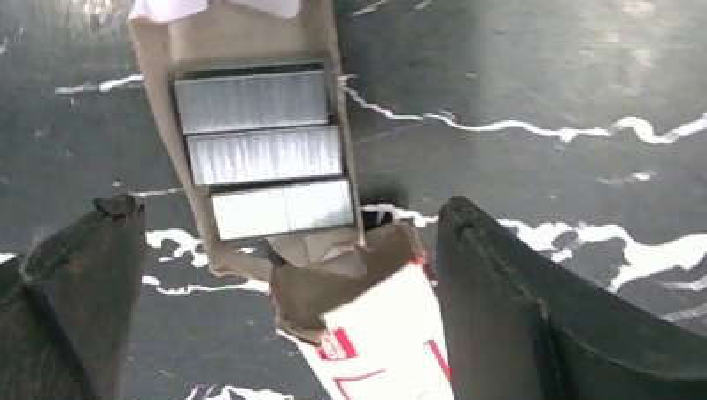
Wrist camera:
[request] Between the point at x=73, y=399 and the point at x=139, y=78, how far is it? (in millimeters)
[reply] That's roughly 77 millimeters.
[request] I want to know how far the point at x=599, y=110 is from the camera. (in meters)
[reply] Estimated at 0.176 meters.
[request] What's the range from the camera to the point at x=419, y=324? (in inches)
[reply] I'd estimate 7.0 inches.
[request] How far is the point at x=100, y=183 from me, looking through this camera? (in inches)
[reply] The point at x=100, y=183 sits about 7.0 inches away.
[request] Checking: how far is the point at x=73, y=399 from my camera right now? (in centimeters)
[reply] Estimated at 11.2 centimeters.
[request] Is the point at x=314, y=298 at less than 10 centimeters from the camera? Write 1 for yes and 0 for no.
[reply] 0
